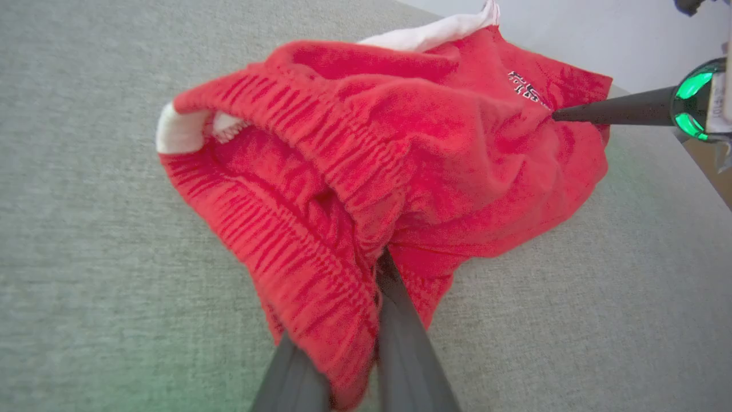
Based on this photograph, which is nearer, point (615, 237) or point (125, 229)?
point (125, 229)

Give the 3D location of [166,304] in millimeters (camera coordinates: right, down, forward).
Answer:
(-60, 32, 85)

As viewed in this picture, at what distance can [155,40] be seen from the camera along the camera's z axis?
13.3cm

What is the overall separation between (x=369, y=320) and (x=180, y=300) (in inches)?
2.43

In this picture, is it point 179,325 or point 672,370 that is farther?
point 672,370

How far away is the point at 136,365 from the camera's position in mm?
77

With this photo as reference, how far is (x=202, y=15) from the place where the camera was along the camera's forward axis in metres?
0.154

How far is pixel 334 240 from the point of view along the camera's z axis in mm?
72

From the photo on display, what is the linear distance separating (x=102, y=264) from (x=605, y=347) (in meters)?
0.217

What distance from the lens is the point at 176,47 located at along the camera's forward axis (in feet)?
0.442

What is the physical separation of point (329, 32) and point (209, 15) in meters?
0.072

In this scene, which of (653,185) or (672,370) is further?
(653,185)

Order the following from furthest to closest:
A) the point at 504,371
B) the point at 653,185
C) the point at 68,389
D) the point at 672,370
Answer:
the point at 653,185 > the point at 672,370 > the point at 504,371 > the point at 68,389

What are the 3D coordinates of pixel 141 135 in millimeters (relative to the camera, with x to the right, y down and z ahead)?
(-84, -24, 106)

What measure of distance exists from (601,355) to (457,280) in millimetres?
89

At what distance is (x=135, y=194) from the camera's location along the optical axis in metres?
0.095

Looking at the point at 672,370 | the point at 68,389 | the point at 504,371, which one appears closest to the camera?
the point at 68,389

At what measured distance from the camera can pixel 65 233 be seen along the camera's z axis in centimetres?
8.4

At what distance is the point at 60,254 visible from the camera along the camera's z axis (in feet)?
0.266

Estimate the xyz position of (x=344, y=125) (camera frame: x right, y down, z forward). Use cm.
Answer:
(-0.5, -1.8, 7.2)

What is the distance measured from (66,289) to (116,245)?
1.7cm

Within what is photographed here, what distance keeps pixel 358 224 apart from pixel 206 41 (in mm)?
138

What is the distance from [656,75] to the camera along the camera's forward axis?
0.593m
